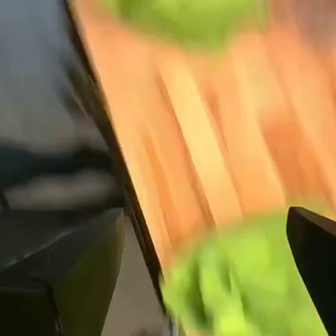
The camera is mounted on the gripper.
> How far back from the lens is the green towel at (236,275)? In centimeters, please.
around 31.8 cm
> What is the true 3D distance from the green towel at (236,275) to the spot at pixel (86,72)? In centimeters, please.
around 35.0 cm
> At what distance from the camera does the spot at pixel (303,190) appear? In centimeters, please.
around 31.4 cm
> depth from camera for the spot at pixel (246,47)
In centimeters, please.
around 33.9 cm
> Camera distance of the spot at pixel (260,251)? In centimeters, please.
around 31.7 cm
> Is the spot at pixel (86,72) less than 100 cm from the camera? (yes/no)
yes
